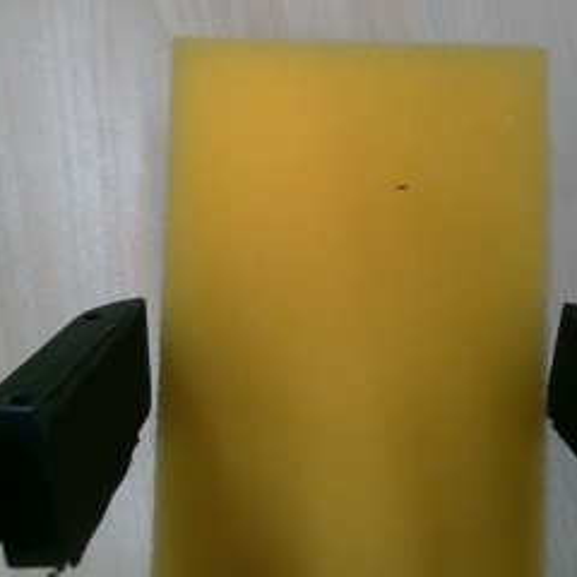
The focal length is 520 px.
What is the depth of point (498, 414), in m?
0.090
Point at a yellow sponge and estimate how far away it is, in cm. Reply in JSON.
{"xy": [349, 438], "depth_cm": 8.9}
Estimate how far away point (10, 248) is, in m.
0.128
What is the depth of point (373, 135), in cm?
9.1
